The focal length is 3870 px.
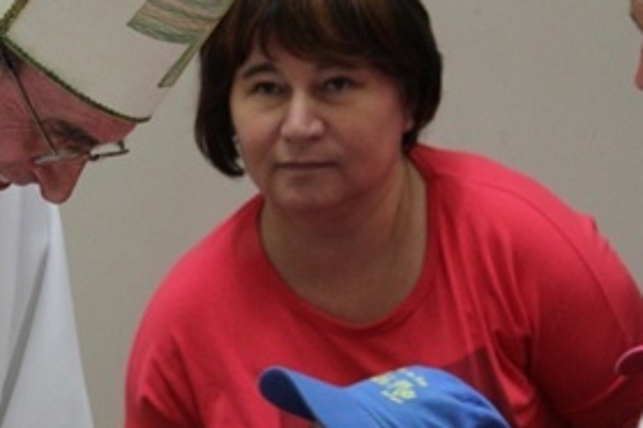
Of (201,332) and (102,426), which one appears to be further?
(102,426)

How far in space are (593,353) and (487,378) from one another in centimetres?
19

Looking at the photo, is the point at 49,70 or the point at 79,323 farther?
the point at 79,323

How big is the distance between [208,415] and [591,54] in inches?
91.0

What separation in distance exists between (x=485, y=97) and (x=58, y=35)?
3.52 metres

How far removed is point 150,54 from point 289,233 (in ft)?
4.98

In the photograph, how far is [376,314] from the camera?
6592mm

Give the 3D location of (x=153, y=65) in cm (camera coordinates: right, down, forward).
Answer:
(-23, -20, 524)

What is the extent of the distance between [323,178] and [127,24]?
145cm

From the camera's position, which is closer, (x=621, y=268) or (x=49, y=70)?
(x=49, y=70)

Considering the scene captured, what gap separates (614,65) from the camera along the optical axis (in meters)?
8.59

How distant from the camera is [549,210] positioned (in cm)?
676

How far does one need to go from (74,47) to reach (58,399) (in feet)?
2.54

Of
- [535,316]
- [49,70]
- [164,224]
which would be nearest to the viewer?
[49,70]

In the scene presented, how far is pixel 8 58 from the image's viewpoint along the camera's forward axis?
516 centimetres

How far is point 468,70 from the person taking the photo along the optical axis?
8570 mm

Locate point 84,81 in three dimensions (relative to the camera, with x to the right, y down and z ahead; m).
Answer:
(-0.32, -0.18, 5.15)

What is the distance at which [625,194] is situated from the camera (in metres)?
8.61

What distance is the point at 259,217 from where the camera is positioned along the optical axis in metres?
6.83

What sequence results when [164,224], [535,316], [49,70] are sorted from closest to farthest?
1. [49,70]
2. [535,316]
3. [164,224]

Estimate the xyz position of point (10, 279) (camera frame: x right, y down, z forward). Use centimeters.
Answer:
(-46, 10, 572)

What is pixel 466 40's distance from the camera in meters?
8.56

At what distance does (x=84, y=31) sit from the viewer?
5.15 metres
